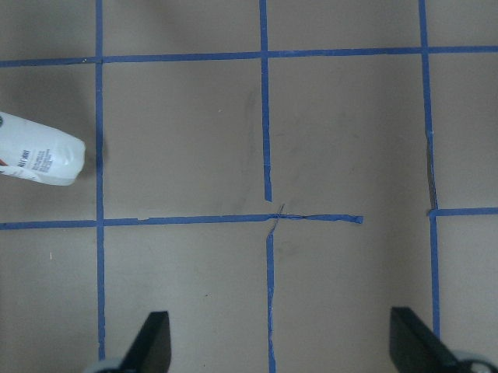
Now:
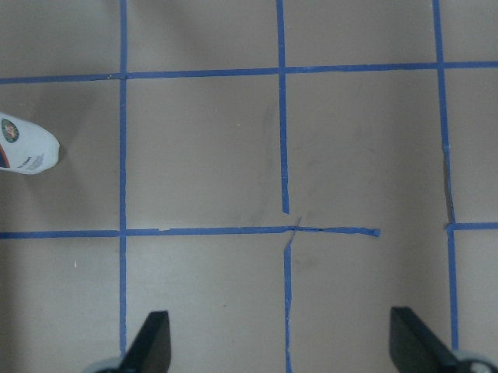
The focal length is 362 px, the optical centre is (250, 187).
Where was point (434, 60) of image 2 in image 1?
[418, 44]
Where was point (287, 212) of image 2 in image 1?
[269, 200]
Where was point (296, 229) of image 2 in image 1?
[279, 217]
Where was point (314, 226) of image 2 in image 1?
[297, 214]
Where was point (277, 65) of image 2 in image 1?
[259, 49]
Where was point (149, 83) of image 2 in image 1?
[126, 67]
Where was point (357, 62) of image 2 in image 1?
[340, 46]
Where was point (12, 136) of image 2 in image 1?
out of view
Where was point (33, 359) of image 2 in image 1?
[7, 354]
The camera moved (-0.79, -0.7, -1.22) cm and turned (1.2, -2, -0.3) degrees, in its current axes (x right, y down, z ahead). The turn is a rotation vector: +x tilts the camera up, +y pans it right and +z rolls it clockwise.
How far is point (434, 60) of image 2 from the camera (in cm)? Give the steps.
Same point in image 1: (418, 44)
Lens distortion: small
Corrected for the turn = (418, 44) rotated by (-1.2, 2, 0.3) degrees = (433, 51)
Shift in y = 51 - 60 = -9 px, too small to triangulate
Depth by eye ≈ 53.6 cm
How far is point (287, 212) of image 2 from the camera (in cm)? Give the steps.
Same point in image 1: (269, 200)
Lens distortion: small
Corrected for the turn = (269, 200) rotated by (-1.2, 2, 0.3) degrees = (282, 208)
Shift in x = 282 - 287 = -5 px, too small to triangulate
Depth by eye ≈ 53.1 cm
